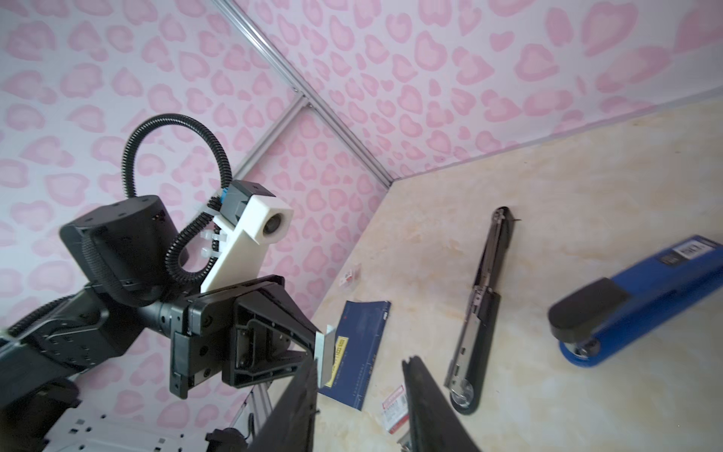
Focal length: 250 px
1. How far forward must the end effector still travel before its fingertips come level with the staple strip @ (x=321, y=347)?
5.8 cm or so.
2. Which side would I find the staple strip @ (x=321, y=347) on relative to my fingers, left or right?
Easy: left.
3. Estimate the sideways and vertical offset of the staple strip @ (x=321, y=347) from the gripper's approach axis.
Move 2.4 cm left and 5.8 cm down.
